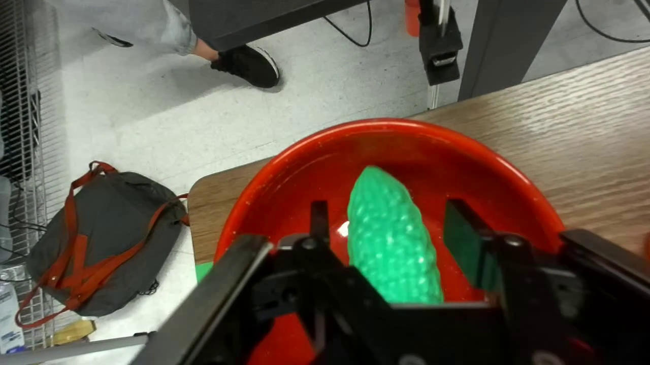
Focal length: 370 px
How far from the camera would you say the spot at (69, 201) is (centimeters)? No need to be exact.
Around 102 centimetres.
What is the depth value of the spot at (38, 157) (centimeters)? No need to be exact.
The camera is 121 centimetres from the spot at (38, 157).
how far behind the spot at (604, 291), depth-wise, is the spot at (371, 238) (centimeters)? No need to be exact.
The spot at (371, 238) is farther by 5 centimetres.
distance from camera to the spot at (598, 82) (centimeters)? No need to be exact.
That's 20 centimetres.
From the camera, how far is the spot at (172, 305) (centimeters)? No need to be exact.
I'd estimate 99 centimetres.
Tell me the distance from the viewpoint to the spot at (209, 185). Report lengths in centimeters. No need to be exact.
About 25 centimetres from the camera.
